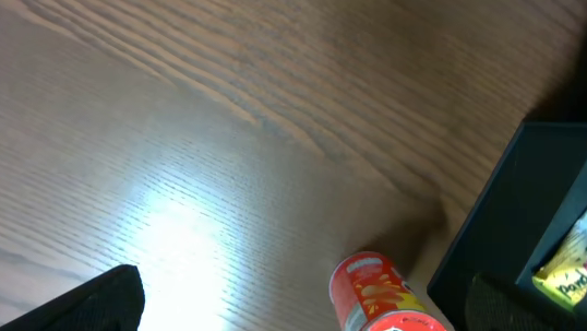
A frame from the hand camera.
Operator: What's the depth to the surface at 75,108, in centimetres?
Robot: 29.2 centimetres
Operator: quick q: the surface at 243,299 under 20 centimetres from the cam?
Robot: no
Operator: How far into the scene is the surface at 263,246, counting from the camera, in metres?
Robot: 0.320 metres
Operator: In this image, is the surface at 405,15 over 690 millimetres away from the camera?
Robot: no
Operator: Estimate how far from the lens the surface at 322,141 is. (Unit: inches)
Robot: 12.1 inches
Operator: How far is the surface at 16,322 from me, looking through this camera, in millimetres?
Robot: 64 millimetres
